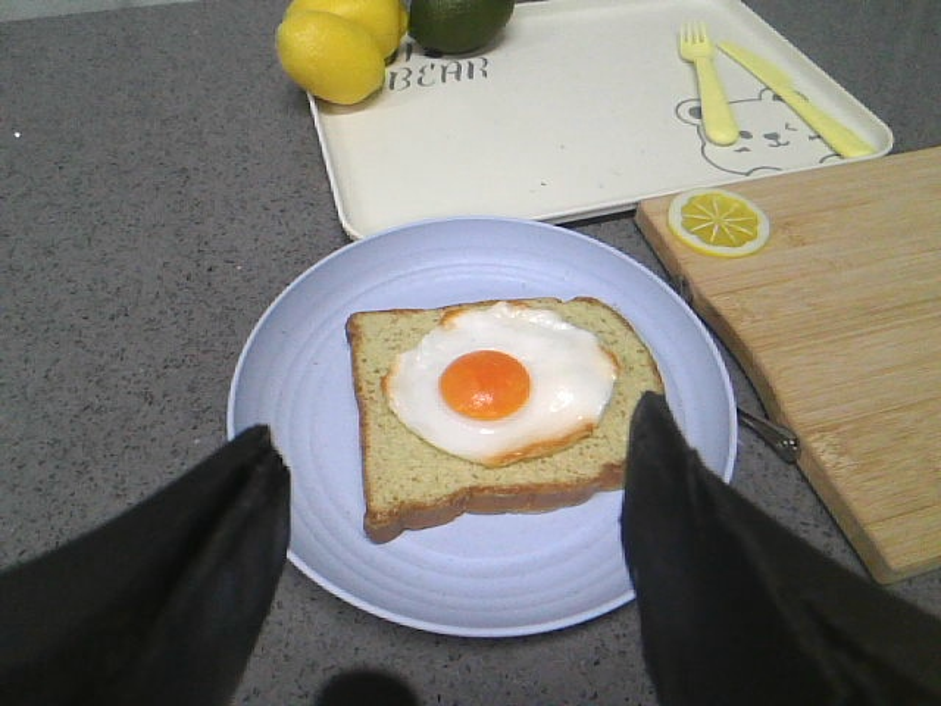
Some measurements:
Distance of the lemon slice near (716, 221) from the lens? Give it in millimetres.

417 millimetres

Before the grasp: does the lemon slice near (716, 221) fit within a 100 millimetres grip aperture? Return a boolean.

true

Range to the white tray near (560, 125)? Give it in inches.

20.2 inches

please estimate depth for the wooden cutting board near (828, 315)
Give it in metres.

0.374 metres

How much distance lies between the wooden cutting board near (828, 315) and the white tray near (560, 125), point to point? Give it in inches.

9.0 inches

